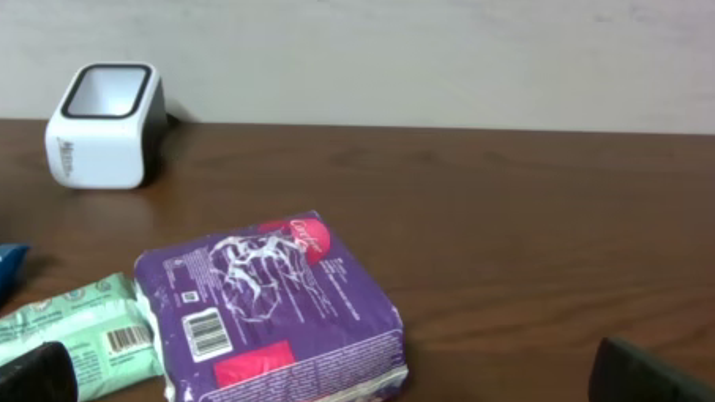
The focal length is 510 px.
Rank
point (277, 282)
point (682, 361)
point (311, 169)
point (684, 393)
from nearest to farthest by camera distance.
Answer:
point (684, 393), point (277, 282), point (682, 361), point (311, 169)

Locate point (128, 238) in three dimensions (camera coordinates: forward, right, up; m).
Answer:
(0.402, -0.185, -0.031)

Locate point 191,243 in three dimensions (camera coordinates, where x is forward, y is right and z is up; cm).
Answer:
(30.1, -9.9, -2.6)

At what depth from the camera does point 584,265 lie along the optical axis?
0.404 m

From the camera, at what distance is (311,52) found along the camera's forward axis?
1.879ft

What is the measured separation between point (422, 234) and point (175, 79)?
0.348 metres

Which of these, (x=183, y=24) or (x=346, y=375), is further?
(x=183, y=24)

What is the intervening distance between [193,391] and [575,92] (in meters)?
0.549

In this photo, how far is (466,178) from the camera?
1.695 feet

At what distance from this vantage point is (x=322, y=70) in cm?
58.3

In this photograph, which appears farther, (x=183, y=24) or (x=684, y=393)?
(x=183, y=24)

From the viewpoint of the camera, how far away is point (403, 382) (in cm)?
27.9

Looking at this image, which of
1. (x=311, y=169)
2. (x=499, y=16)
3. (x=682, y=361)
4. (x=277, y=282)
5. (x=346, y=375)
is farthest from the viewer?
(x=499, y=16)

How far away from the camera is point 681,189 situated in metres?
0.520

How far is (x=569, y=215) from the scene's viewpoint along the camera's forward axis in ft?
1.535

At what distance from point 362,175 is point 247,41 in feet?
0.673

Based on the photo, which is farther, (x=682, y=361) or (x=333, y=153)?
(x=333, y=153)

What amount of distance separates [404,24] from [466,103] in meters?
0.119

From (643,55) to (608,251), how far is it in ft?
0.952

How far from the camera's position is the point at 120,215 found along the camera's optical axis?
16.95 inches

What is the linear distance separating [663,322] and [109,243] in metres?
0.407

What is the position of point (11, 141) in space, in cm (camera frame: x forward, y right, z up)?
(54.3, -38.4, 6.7)

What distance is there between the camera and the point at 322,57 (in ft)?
1.888
